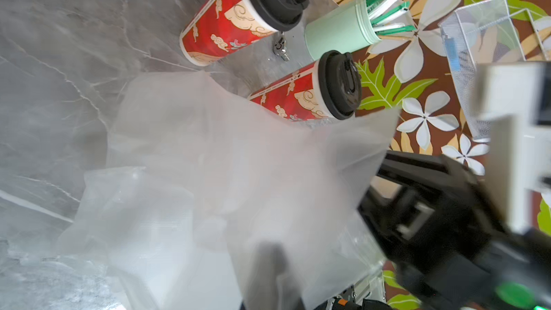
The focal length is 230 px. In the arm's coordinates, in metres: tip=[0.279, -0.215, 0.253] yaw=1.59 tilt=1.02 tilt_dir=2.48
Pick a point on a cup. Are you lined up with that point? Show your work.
Cup: at (258, 3)
Spot straight below the gripper: (114, 217)
Error right in the picture: about 0.051 m
Error up in the picture: about 0.187 m
Picture right, in the arm's axes = (cos(yaw), sin(yaw)) = (cos(1.59), sin(1.59)) = (-0.019, 1.000)
Picture up, in the arm's axes = (-sin(yaw), cos(yaw)) = (-1.000, -0.019)
Move = error right * picture right + error up * picture up = 0.051 * (-0.019, 1.000) + 0.187 * (-1.000, -0.019) = (-0.188, 0.047) m
Target = tip + move = (0.279, -0.215) + (-0.188, 0.047) = (0.091, -0.168) m
Distance to move = sqrt((-0.188)^2 + 0.047^2) = 0.194 m
Lined up (within 0.02 m)? 0.194 >= 0.02, so no
